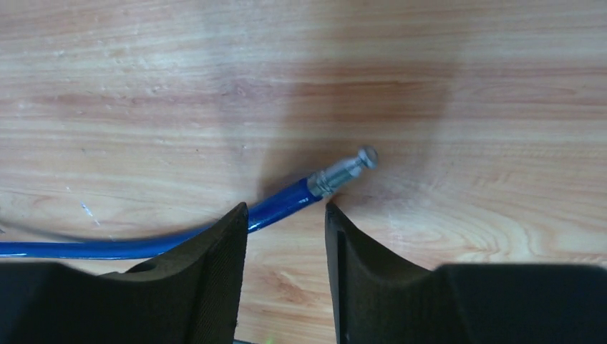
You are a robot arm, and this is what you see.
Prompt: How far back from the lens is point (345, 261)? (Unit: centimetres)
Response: About 8.0 cm

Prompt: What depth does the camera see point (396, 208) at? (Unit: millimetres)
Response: About 140 mm

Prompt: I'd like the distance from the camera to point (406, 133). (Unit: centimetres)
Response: About 11.4 cm

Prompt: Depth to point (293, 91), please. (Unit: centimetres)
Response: About 11.5 cm

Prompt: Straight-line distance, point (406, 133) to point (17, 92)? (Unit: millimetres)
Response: About 186 mm

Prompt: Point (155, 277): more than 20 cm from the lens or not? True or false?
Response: False

